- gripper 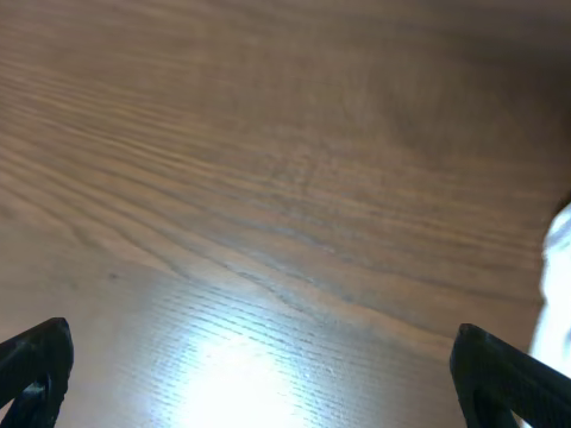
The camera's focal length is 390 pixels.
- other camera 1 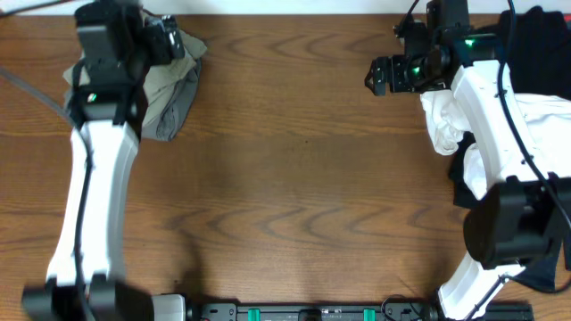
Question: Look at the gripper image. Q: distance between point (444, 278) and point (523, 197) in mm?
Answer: 69 millimetres

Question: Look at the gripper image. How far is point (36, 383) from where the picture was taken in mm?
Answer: 79 millimetres

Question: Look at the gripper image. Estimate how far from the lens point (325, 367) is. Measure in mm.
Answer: 268 millimetres

